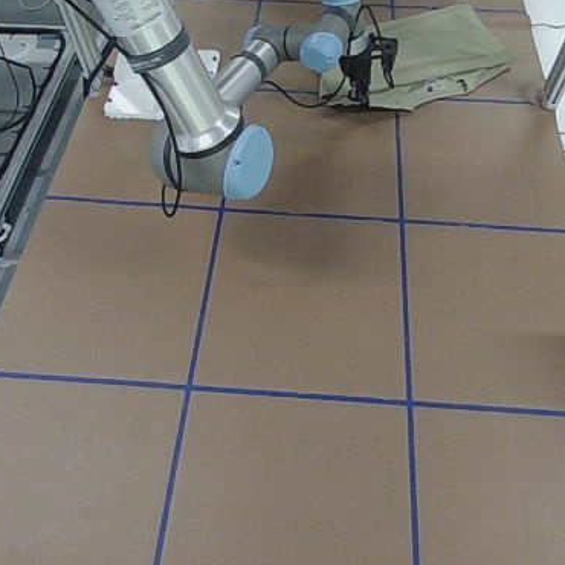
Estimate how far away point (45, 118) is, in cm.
245.8
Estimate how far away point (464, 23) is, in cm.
162.8
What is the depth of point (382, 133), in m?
1.396
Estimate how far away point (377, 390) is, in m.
1.023
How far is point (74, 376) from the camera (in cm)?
103.5
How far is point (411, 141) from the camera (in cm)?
138.5
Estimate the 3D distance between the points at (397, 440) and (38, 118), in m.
2.131
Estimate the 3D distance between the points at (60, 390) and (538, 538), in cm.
84.3
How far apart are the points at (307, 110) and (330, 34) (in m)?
0.349
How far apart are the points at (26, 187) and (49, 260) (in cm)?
132.7
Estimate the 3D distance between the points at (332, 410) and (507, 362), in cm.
34.4
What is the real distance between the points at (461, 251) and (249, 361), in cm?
50.3
